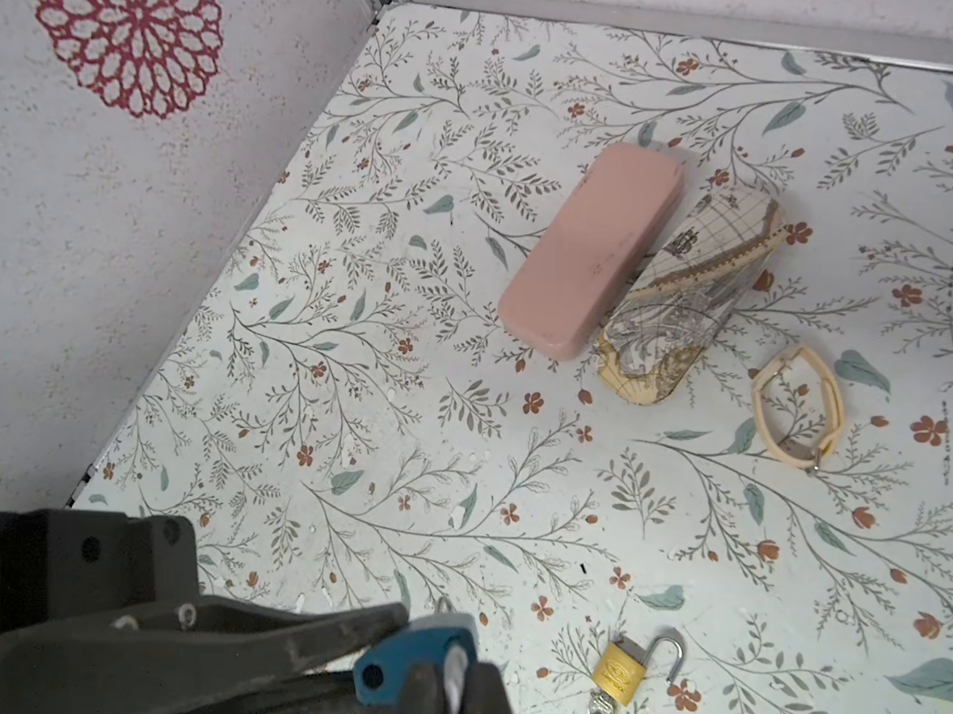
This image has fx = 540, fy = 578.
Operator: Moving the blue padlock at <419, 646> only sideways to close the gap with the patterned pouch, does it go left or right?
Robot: right
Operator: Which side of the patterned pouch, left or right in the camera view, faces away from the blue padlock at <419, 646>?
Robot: right
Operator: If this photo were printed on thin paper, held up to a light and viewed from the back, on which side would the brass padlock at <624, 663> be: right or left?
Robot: left
